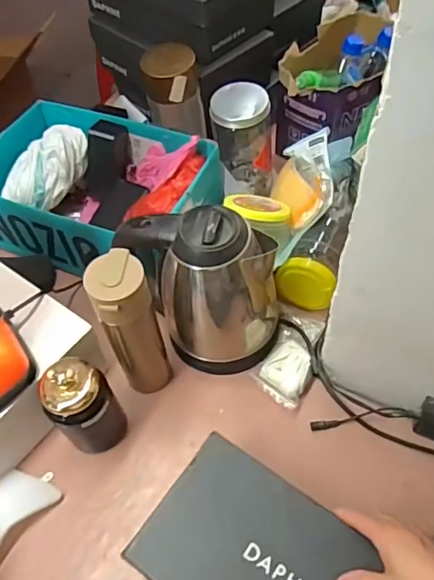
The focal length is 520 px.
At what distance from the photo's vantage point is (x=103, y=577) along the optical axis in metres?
0.594

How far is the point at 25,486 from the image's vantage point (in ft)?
2.105

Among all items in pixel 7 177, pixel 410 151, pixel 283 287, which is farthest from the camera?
pixel 7 177

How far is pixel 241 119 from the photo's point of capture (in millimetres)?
783

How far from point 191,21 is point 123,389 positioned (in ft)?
1.844

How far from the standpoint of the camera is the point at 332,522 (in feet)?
1.696

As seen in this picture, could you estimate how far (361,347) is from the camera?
63.4cm

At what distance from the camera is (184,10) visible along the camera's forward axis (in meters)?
0.786

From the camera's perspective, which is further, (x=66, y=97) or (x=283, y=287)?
(x=66, y=97)

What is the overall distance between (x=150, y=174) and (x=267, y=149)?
0.198 metres

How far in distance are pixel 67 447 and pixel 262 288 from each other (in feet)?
1.074

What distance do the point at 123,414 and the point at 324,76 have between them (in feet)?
2.053

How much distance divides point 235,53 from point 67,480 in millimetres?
711

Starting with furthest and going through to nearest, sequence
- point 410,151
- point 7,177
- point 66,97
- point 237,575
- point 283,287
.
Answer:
point 66,97 → point 7,177 → point 283,287 → point 237,575 → point 410,151

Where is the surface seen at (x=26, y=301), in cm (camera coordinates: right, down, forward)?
(-24.9, 1.5, 67.7)

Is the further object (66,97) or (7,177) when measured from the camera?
(66,97)

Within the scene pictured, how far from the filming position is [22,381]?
605mm

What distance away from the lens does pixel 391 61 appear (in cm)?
34.4

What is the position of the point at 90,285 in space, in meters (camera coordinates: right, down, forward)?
(-0.132, -0.004, 0.541)

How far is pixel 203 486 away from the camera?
54.1 cm

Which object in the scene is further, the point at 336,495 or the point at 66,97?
the point at 66,97

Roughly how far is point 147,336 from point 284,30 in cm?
61.9

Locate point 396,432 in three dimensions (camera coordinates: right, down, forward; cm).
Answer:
(23.2, 18.4, 66.3)
